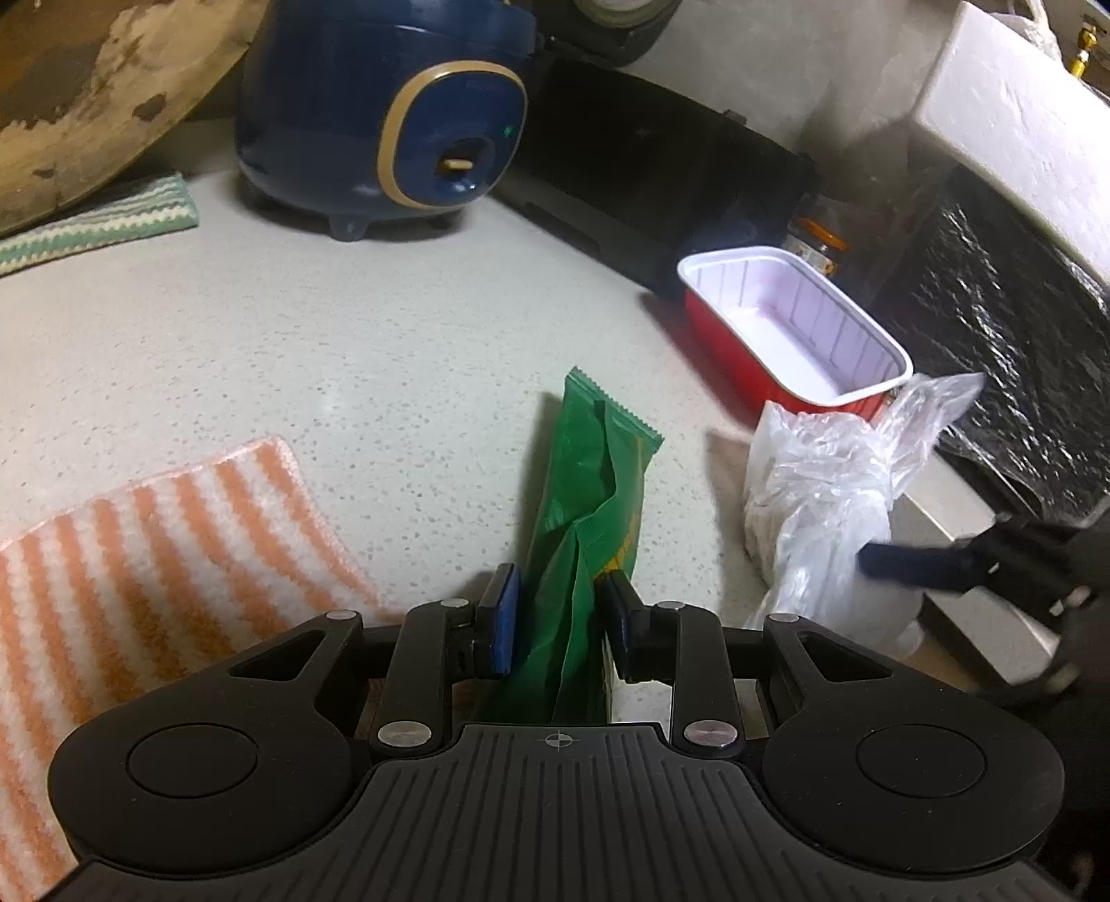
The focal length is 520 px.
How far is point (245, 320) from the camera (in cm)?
22.4
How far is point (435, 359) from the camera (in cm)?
25.4
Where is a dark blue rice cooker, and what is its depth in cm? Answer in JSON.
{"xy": [389, 112], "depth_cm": 23.6}
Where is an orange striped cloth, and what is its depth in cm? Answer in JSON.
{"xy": [139, 555], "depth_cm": 12.0}
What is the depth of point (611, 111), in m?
0.367
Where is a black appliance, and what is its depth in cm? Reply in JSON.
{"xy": [665, 181], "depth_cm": 37.2}
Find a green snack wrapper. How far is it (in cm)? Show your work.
Pixel: (590, 513)
Edges: (530, 544), (633, 569)
Span in the image = sqrt((633 - 530)**2 + (569 - 544)**2) = 106 px
Real span ~ 3.4 cm
Distance from the camera = focal length * real span / span in the image = 520 * 3.4 / 106 = 16.7 cm
